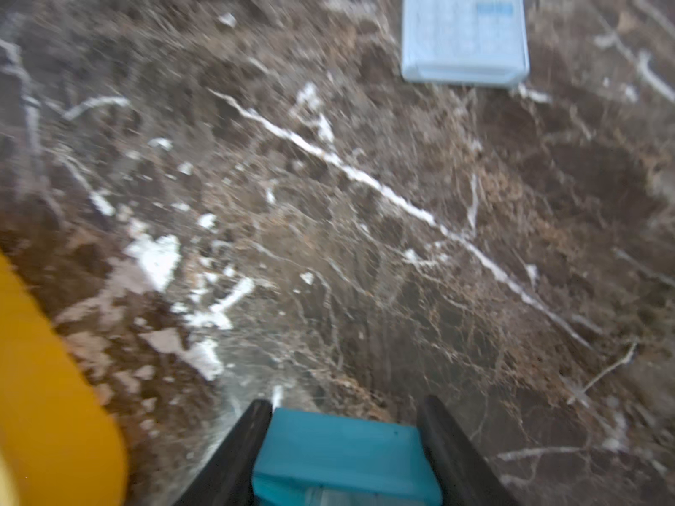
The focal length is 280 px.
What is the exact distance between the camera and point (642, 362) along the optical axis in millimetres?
156

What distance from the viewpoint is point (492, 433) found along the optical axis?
14.9 centimetres

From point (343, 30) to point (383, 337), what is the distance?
0.666ft

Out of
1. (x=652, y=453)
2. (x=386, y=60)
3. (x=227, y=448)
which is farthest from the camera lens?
(x=386, y=60)

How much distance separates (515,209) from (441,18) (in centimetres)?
12.8

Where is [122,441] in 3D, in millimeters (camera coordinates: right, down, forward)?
(-113, 92, 149)

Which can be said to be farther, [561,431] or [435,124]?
[435,124]

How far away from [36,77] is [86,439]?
0.23 meters

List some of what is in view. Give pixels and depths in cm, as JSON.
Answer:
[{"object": "blue calculator", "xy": [463, 44], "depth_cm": 18.4}]

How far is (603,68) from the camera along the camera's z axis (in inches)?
7.84

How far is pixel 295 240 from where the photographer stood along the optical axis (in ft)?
0.57

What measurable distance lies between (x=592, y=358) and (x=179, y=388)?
0.23 metres

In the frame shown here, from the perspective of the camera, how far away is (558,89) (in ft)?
0.64

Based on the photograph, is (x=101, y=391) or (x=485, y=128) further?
(x=485, y=128)

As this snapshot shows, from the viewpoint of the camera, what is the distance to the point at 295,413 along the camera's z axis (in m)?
0.09

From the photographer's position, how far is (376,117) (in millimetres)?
191

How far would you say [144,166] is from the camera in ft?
0.60

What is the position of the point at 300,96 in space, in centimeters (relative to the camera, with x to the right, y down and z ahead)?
(-2.5, -10.0, 19.5)
